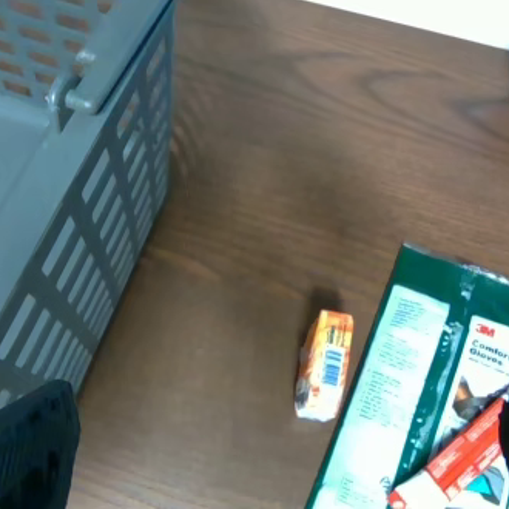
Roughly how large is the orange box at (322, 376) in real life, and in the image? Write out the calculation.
True size ≈ 7.7 cm
Endpoints: (316, 418), (332, 311)
Size in the image = √((332 − 316)² + (418 − 311)²) = 108 px
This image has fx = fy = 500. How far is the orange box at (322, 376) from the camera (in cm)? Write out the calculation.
Distance from the camera = focal length × true size ÷ size in the image = 500 × 7.7 ÷ 108 = 35.6 cm
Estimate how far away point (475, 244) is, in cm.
47.5
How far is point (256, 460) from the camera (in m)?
0.377
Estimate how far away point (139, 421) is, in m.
0.379
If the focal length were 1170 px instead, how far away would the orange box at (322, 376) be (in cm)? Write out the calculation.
Distance from the camera = focal length × true size ÷ size in the image = 1170 × 7.7 ÷ 108 = 83.4 cm
